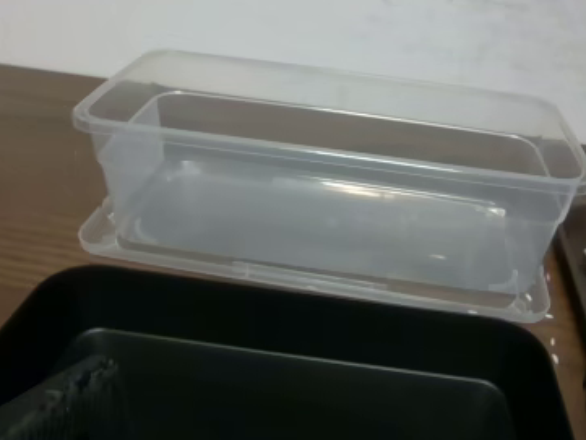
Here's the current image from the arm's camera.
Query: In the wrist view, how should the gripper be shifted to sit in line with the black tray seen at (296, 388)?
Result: left: 3.1 cm, down: 14.8 cm
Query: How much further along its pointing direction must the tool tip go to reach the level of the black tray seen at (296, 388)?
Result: ~13.9 cm
